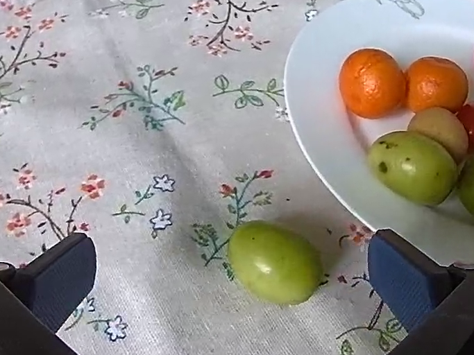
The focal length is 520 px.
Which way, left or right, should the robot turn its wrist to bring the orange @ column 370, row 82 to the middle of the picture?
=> right
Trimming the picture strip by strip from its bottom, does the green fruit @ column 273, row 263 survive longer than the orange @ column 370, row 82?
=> no
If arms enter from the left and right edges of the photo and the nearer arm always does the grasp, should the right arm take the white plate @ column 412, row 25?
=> yes
